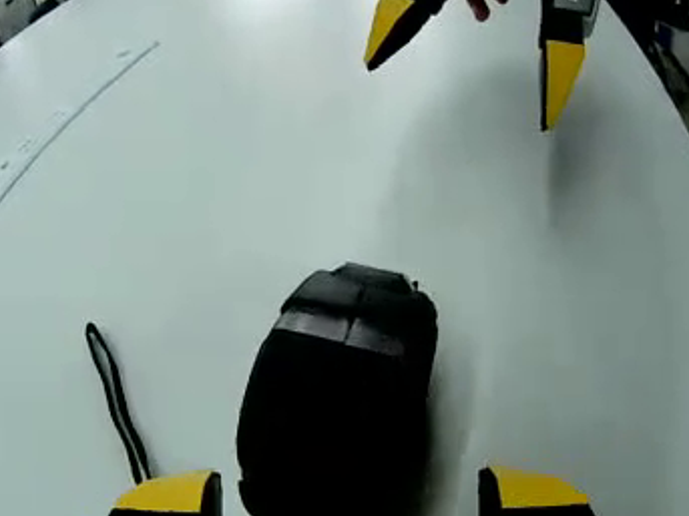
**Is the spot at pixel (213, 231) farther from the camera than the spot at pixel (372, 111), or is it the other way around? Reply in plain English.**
The farther one is the spot at pixel (372, 111).

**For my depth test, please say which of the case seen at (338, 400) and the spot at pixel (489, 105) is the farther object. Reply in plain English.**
Probably the spot at pixel (489, 105).

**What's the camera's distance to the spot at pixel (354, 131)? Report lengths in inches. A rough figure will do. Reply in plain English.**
Roughly 11in from the viewpoint.

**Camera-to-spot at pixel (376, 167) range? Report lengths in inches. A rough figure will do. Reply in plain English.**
Close to 10in.

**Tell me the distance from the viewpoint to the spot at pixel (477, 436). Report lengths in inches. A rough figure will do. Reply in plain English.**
The depth is 6in.

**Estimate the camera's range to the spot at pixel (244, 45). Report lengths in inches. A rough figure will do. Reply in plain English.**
15in from the camera.

